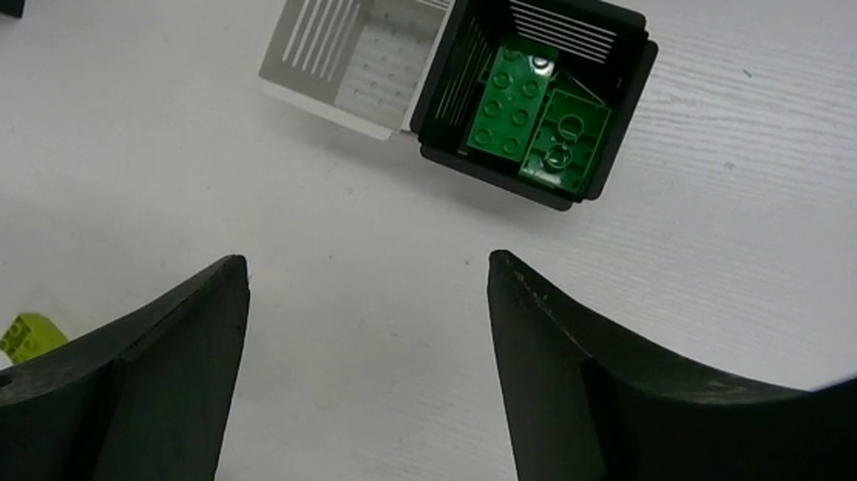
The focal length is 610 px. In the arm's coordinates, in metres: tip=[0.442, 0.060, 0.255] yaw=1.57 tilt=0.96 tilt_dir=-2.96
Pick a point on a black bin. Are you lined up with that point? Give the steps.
Black bin: at (632, 60)
Spot straight below the gripper: (478, 238)
Error right in the picture ~ 0.079 m
Error up in the picture ~ 0.077 m
Picture right, in the arm's axes = (cos(yaw), sin(yaw)) = (cos(1.57), sin(1.57)) = (0.001, 1.000)
Picture up, in the arm's axes = (-sin(yaw), cos(yaw)) = (-1.000, 0.001)
Move = error right * picture right + error up * picture up = 0.079 * (0.001, 1.000) + 0.077 * (-1.000, 0.001) = (-0.077, 0.079) m
Target = tip + move = (0.442, 0.060) + (-0.077, 0.079) = (0.365, 0.139) m
Length of the move = sqrt((-0.077)**2 + 0.079**2) = 0.110 m
Lined up (within 0.02 m)? 0.110 >= 0.02, so no
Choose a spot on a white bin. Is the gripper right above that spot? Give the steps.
White bin: at (297, 43)
Spot straight below the gripper: (478, 238)
Error right in the picture ~ -0.079 m
Error up in the picture ~ 0.101 m
Picture right, in the arm's axes = (cos(yaw), sin(yaw)) = (cos(1.57), sin(1.57)) = (0.001, 1.000)
Picture up, in the arm's axes = (-sin(yaw), cos(yaw)) = (-1.000, 0.001)
Move = error right * picture right + error up * picture up = -0.079 * (0.001, 1.000) + 0.101 * (-1.000, 0.001) = (-0.101, -0.079) m
Target = tip + move = (0.442, 0.060) + (-0.101, -0.079) = (0.341, -0.019) m
Length of the move = sqrt((-0.101)**2 + (-0.079)**2) = 0.128 m
Lined up (within 0.02 m)? 0.128 >= 0.02, so no
